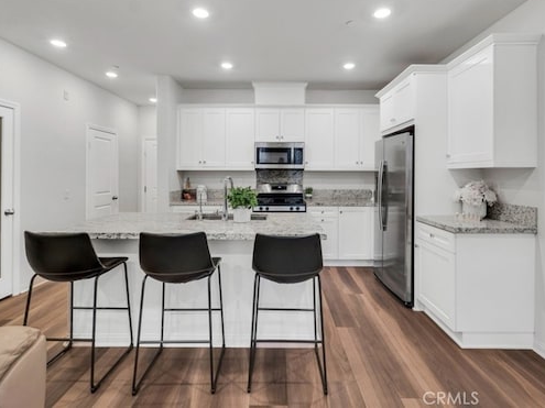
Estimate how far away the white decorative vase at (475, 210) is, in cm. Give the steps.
Opposite edges: (461, 211), (486, 211)
Physical size ≈ 22.3 cm
Size in pixels = 486 − 461 = 25 px
Focal length ≈ 320 px
Distance = focal length × physical size / size in pixels = 320 × 22.3 / 25 = 285.4 cm
